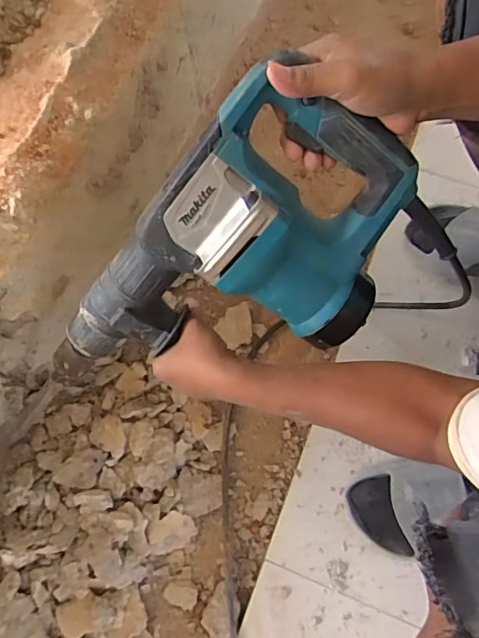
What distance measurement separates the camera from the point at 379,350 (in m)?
0.690

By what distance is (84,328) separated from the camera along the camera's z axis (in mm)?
504

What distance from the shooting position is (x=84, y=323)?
503mm

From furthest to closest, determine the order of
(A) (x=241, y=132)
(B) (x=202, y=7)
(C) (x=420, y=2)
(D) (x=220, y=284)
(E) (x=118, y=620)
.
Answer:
(C) (x=420, y=2) > (B) (x=202, y=7) > (E) (x=118, y=620) > (D) (x=220, y=284) > (A) (x=241, y=132)

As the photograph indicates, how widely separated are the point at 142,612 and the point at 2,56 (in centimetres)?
66.9

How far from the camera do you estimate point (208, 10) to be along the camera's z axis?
0.697 metres

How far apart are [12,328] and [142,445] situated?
214mm

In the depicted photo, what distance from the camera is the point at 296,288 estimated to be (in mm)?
455

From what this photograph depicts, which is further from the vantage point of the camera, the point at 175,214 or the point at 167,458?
the point at 167,458

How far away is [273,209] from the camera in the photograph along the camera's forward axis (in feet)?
1.343

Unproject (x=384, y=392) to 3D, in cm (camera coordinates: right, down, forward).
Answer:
(12.4, 6.3, 42.0)

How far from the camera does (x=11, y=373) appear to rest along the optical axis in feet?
2.028

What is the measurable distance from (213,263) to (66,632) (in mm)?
478

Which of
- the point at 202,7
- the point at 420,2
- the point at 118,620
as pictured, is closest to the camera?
the point at 118,620

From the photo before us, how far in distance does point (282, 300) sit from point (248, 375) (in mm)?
77

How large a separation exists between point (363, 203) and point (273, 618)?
49.5cm

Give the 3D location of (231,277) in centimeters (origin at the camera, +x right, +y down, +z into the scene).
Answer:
(-0.7, -3.7, 44.2)

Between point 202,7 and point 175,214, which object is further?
point 202,7

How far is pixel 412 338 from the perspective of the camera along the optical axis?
2.266ft

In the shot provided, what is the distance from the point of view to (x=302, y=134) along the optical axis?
1.337 ft

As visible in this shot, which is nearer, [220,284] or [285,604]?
[220,284]

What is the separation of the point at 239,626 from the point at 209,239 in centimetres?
46.8

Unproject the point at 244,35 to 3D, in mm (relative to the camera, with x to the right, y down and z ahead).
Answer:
(9, -498, 860)
